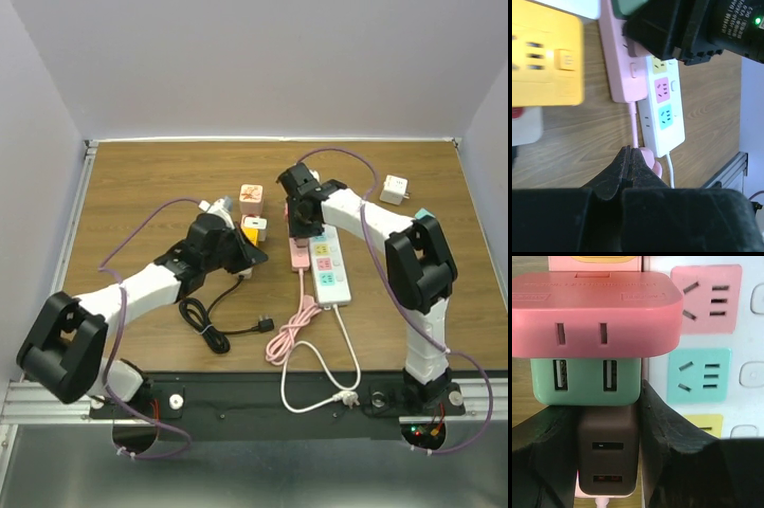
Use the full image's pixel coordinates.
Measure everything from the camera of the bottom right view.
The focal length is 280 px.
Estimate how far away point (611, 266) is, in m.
0.12
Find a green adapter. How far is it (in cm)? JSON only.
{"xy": [587, 382], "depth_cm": 10.3}
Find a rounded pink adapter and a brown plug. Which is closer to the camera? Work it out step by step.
Rounded pink adapter: pixel (584, 318), depth: about 8.4 cm
Brown plug: pixel (608, 462), depth: about 11.2 cm
Compare the depths: 8.4 < 11.2
Answer: rounded pink adapter
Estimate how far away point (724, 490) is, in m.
0.04
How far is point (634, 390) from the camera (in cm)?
10.4
